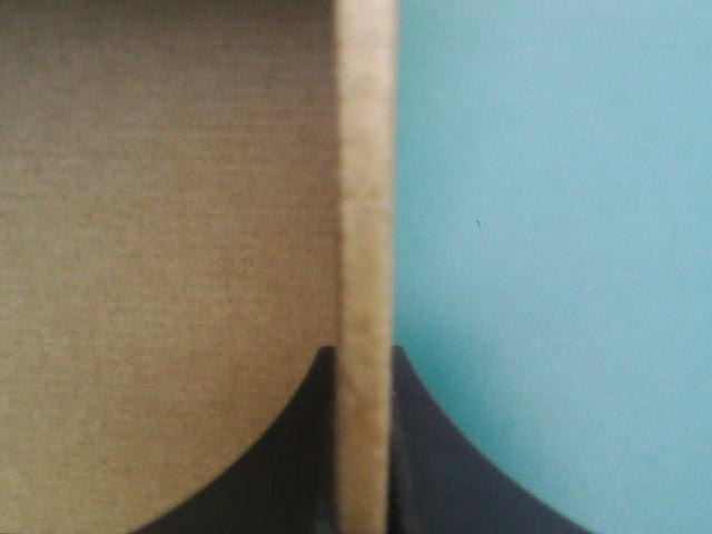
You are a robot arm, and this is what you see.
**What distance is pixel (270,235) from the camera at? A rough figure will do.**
Roughly 16 cm

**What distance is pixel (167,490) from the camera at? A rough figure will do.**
Roughly 17 cm

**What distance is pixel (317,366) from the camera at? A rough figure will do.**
Roughly 11 cm

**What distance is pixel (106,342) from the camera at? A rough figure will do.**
Roughly 17 cm

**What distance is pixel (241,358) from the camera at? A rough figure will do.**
Roughly 16 cm

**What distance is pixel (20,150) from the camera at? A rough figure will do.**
Roughly 16 cm

